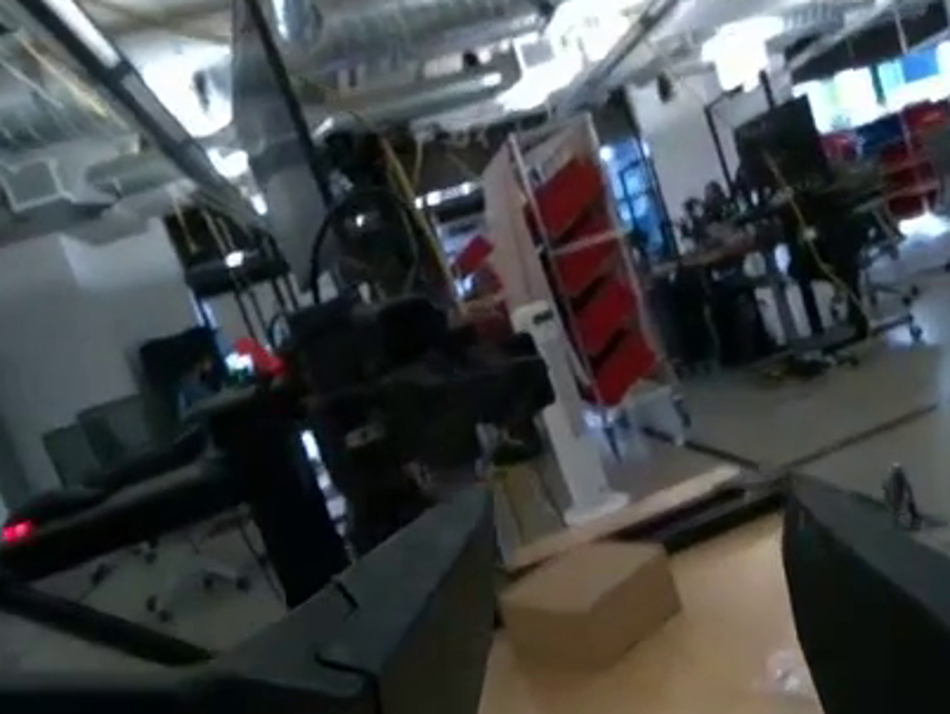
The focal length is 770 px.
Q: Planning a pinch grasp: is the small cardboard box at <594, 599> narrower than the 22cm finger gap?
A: yes
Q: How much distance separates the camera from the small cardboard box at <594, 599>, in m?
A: 0.576m
